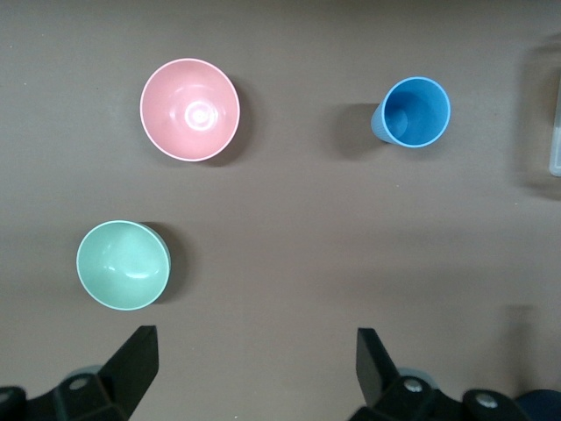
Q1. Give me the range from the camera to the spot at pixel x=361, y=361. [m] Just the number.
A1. 0.138

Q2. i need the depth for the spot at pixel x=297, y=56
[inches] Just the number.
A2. 19.5

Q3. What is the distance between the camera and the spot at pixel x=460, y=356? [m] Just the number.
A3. 0.556

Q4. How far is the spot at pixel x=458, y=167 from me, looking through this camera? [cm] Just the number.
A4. 51.4

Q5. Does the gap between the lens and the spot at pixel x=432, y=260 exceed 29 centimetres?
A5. Yes

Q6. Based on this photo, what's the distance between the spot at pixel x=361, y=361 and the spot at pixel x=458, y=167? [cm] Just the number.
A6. 46.2

